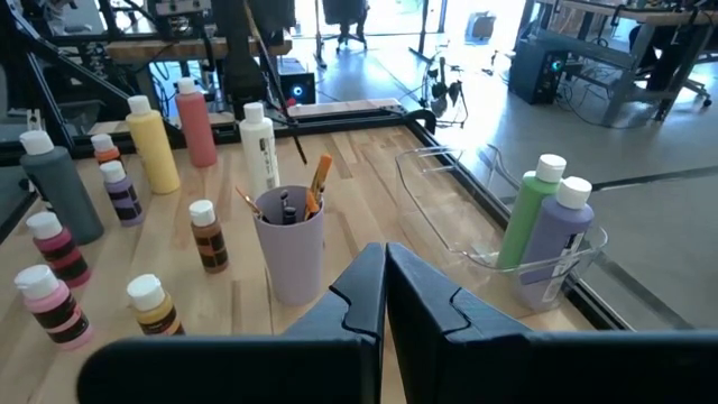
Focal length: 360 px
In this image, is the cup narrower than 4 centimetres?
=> Nope
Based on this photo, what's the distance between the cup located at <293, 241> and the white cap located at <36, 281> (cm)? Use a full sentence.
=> As the crow flies, the cup located at <293, 241> to the white cap located at <36, 281> is 23.9 centimetres.
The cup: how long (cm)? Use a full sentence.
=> The real-world length of the cup comes to approximately 14.3 centimetres.
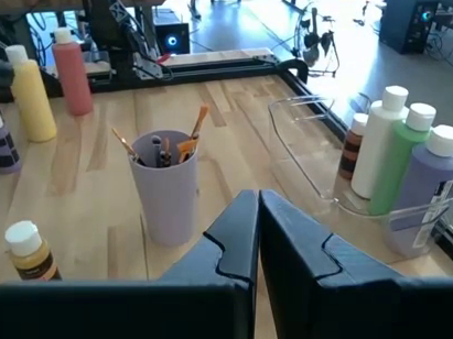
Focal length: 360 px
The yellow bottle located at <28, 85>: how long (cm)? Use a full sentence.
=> The real-world length of the yellow bottle located at <28, 85> comes to approximately 16.5 centimetres.
